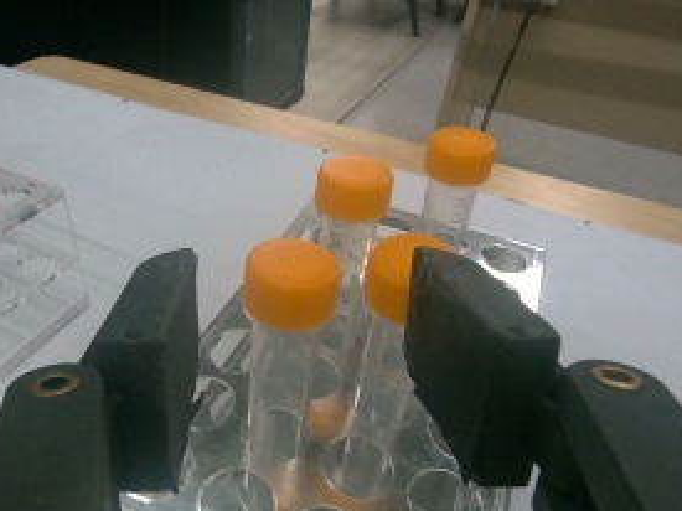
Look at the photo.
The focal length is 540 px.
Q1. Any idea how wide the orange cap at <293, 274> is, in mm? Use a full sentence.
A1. The real-world width of the orange cap at <293, 274> is close to 20mm.

